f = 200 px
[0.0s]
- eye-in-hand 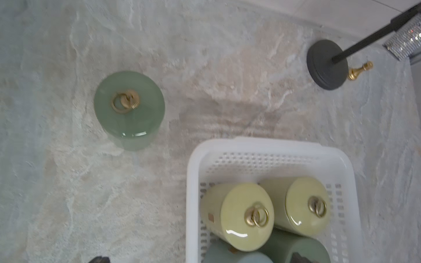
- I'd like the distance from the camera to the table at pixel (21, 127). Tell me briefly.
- Maybe 9.9in.
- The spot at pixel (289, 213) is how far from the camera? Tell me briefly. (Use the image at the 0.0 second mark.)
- I'd say 10.3in.
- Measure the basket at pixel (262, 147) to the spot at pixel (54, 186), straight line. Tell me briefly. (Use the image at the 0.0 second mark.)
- Around 11.1in, point to point.
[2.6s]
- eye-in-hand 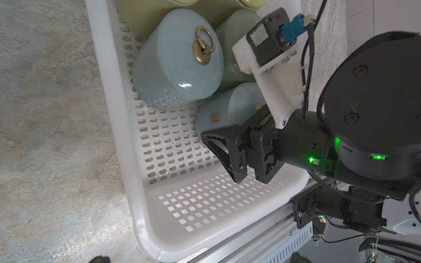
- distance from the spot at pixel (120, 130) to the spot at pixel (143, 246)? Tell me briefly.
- Estimated: 3.5in.
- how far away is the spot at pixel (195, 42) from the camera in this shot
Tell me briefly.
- Somewhere near 7.5in.
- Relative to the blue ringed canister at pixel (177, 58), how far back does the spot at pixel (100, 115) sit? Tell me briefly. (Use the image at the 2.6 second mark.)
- Roughly 1.7in farther from the camera.
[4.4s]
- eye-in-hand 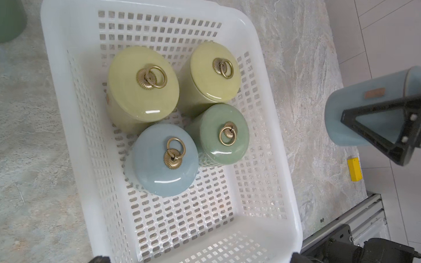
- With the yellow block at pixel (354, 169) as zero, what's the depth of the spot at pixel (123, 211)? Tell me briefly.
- Just about -12.0in.
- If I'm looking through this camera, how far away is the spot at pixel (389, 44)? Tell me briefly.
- Around 24.3in.
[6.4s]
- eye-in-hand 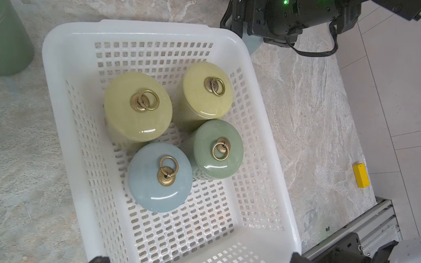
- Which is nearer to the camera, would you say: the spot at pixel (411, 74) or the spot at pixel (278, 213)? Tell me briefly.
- The spot at pixel (278, 213), by the look of it.
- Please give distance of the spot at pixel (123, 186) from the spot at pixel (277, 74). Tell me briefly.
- Roughly 16.1in.
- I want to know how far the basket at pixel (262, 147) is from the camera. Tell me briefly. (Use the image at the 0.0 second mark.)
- Approximately 10.1in.
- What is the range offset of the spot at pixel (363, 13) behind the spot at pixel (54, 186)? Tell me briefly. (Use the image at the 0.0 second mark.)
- Close to 10.4in.
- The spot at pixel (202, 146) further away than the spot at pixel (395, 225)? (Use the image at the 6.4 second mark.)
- no
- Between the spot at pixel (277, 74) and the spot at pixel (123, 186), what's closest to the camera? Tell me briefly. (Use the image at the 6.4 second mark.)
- I'd say the spot at pixel (123, 186).
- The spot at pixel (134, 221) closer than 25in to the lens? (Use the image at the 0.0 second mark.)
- yes
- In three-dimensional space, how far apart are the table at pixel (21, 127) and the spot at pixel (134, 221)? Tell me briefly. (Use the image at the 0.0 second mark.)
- Roughly 7.6in.
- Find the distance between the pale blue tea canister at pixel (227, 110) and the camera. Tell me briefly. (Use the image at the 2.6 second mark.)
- Depth: 9.5in.
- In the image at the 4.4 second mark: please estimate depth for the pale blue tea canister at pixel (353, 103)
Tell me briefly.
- About 10.4in.
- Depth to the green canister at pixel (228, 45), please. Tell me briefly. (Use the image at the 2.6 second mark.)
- Estimated at 9.2in.
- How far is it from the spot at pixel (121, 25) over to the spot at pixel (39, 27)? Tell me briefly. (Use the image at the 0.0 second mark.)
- About 4.4in apart.
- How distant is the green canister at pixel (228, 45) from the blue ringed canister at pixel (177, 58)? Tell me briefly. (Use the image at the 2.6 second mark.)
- It comes to 3.0in.
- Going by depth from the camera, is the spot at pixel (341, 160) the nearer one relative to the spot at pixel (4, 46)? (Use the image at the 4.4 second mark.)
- no
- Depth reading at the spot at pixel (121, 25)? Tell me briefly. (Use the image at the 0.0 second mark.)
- Roughly 13.0in from the viewpoint.
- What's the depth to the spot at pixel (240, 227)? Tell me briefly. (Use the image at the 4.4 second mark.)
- 12.8in from the camera.
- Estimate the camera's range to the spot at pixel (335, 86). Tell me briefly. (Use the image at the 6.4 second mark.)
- The depth is 23.1in.
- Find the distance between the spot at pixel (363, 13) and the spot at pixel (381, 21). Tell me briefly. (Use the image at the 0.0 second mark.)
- That's roughly 2.6in.
